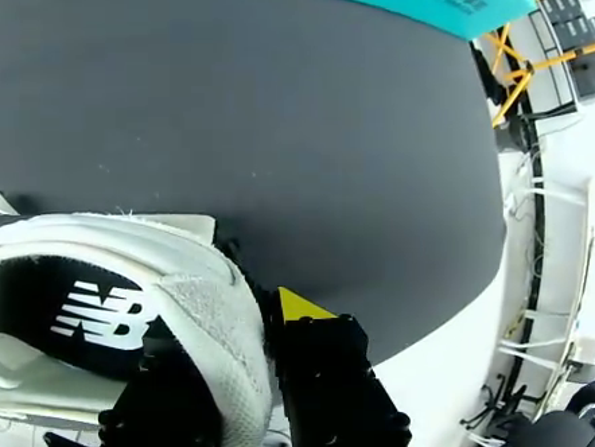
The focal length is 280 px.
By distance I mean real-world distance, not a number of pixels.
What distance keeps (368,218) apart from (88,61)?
282 mm

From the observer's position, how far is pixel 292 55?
0.22 meters

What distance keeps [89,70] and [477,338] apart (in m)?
0.65

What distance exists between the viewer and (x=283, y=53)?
0.22 m

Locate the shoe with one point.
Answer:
(28, 288)

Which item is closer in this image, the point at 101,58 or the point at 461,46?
the point at 101,58

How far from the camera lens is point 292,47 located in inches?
8.74

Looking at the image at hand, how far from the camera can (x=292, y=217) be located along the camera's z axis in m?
0.23

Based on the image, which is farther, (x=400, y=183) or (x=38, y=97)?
(x=400, y=183)

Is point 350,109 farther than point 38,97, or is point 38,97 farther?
point 350,109

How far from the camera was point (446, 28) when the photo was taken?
310 mm

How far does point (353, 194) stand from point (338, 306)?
4.06 inches

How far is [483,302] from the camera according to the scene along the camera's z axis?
40.5 cm

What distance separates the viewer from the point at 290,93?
223 millimetres

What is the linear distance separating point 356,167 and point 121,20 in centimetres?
24.8

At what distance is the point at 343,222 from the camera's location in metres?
0.25

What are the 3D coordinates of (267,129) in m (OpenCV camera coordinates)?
(-0.023, -0.074, 0.217)

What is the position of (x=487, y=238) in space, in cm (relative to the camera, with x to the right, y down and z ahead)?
(29.5, 3.3, 36.8)
